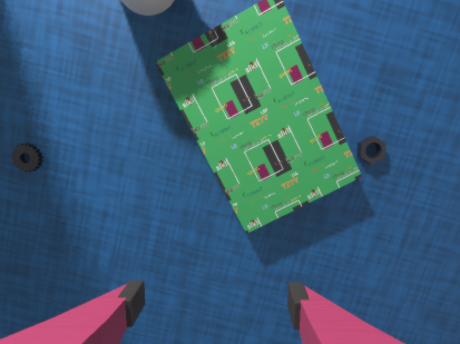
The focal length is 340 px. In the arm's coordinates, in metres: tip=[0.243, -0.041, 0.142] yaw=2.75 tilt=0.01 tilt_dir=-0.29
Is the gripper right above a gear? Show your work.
Gear: at (31, 153)
Going straight down, the gripper lands at: (232, 198)
Gap right in the image ≈ -0.222 m
Gap up in the image ≈ 0.042 m
Image right, in the arm's axes = (cos(yaw), sin(yaw)) = (cos(2.75), sin(2.75)) = (-0.924, 0.382)
Image up, in the arm's axes = (-sin(yaw), cos(yaw)) = (-0.382, -0.924)
Move = gap right × image right + gap up × image up = -0.222 × (-0.924, 0.382) + 0.042 × (-0.382, -0.924) = (0.189, -0.124) m
Goal = tip + move = (0.243, -0.041) + (0.189, -0.124) = (0.432, -0.165) m
Distance to move = √(0.189² + (-0.124)²) = 0.226 m
Lined up (within 0.02 m)? 0.226 ≥ 0.02, so no
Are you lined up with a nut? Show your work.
Nut: at (379, 149)
Going straight down, the gripper lands at: (232, 198)
Gap right in the image ≈ 0.156 m
Gap up in the image ≈ 0.050 m
Image right, in the arm's axes = (cos(yaw), sin(yaw)) = (cos(2.75), sin(2.75)) = (-0.924, 0.382)
Image up, in the arm's axes = (-sin(yaw), cos(yaw)) = (-0.382, -0.924)
Move = gap right × image right + gap up × image up = 0.156 × (-0.924, 0.382) + 0.050 × (-0.382, -0.924) = (-0.163, 0.013) m
Goal = tip + move = (0.243, -0.041) + (-0.163, 0.013) = (0.080, -0.028) m
Distance to move = √((-0.163)² + 0.013²) = 0.164 m
Lined up (within 0.02 m)? 0.164 ≥ 0.02, so no
